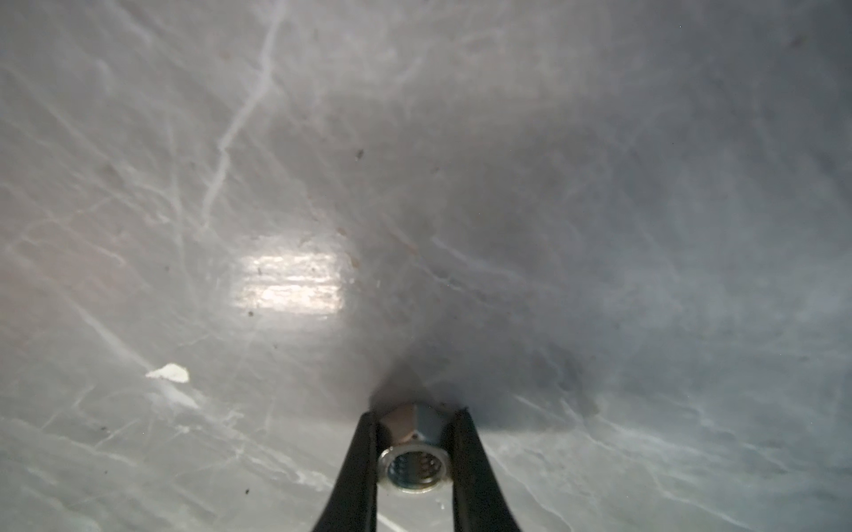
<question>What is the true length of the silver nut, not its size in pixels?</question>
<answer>~2.7 centimetres</answer>
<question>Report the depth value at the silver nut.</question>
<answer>~9.5 centimetres</answer>
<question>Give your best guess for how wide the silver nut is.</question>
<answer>~1.8 centimetres</answer>
